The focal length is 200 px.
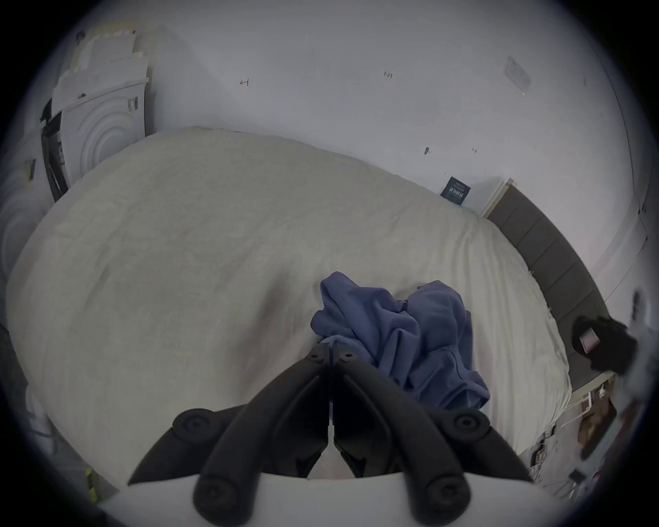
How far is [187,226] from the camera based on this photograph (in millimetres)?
282

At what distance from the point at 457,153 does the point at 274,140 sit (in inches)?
37.37

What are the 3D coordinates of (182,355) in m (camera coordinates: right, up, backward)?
(-0.168, -0.105, -0.165)

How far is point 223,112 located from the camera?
2.300 feet

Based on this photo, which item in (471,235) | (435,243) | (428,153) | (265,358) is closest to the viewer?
(265,358)

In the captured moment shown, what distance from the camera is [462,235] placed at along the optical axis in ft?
1.976

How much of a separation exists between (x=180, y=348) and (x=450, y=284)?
1.641 ft

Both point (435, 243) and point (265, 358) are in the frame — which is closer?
point (265, 358)

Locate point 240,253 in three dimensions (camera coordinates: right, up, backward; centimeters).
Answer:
(-13.9, 1.8, -28.3)

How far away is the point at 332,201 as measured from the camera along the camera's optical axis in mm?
461

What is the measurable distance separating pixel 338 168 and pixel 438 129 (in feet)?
2.072

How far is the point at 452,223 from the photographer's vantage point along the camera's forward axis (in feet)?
2.117

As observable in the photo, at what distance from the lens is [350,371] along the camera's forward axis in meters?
0.075

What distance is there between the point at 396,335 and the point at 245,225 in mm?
297

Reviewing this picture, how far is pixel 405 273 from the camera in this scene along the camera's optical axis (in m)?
0.364

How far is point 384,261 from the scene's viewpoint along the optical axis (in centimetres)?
36.9

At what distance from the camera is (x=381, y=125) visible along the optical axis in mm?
775

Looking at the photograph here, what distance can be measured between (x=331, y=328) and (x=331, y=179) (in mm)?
482

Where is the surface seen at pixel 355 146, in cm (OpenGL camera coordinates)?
(12.6, 59.3, -86.2)

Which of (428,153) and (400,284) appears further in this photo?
(428,153)

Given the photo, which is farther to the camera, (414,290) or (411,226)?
(411,226)

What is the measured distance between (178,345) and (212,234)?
0.616 feet

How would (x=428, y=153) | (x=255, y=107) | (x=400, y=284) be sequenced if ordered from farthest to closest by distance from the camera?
1. (x=428, y=153)
2. (x=255, y=107)
3. (x=400, y=284)
